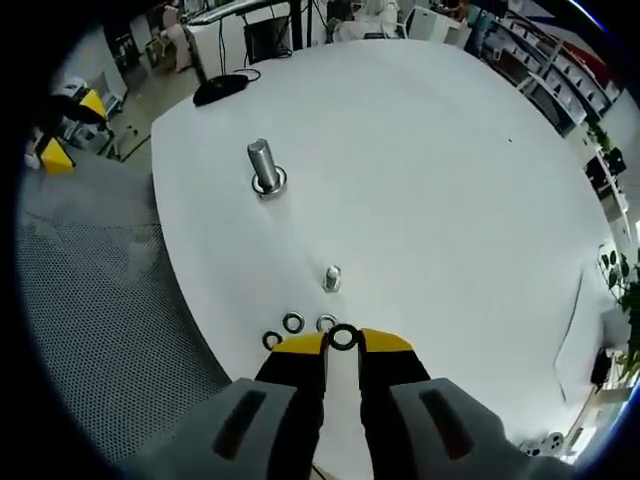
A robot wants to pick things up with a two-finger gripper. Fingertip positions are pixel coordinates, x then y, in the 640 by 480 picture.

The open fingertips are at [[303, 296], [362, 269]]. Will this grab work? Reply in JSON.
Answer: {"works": true}

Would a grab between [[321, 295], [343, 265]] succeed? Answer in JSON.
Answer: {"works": true}

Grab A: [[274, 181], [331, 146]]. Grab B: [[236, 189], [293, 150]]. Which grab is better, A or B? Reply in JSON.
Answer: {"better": "B", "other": "slips"}

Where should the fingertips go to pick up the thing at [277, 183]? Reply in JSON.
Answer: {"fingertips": [[245, 177], [285, 160]]}

